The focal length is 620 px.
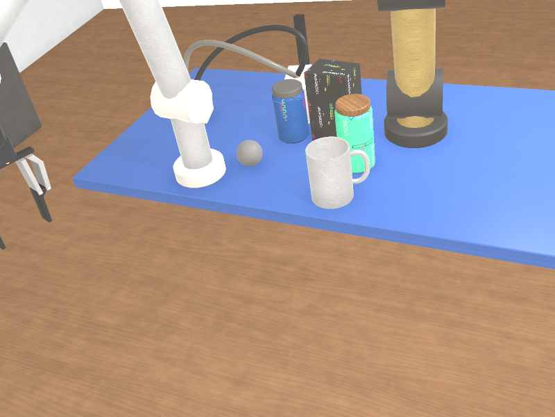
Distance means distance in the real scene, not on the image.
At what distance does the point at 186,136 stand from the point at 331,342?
86.6 cm

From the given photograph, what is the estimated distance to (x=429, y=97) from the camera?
1253 mm

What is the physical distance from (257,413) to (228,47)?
3.165ft

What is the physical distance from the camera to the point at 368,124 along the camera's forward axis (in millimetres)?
1208

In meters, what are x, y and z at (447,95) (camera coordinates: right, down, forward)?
(0.406, -0.269, 1.472)

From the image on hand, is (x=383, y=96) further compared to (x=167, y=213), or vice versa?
(x=167, y=213)

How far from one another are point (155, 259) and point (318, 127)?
1.10m

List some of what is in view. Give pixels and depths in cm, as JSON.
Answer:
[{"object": "jar", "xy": [356, 127], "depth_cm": 119.9}, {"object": "mug", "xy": [332, 172], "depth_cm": 113.9}, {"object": "box", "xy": [327, 90], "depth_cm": 129.1}]

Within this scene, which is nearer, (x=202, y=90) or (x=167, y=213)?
(x=202, y=90)

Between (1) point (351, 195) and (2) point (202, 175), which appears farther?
(2) point (202, 175)

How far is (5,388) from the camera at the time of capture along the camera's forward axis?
1875 mm

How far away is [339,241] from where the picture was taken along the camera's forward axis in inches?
86.27

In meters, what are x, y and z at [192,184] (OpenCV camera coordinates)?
(-0.179, -0.051, 1.304)

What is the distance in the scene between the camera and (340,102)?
1.21 m

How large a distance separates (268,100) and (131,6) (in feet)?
1.88

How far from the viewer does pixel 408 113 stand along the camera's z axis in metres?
1.29

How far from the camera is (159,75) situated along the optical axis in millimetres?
1165

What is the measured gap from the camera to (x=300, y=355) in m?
1.81
